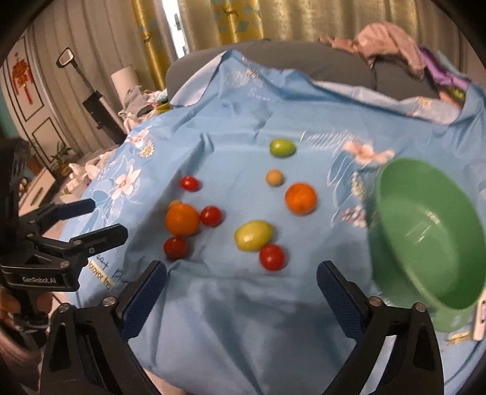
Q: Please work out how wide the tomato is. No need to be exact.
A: Around 28 mm across.
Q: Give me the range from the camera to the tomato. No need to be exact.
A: That's 186 mm.
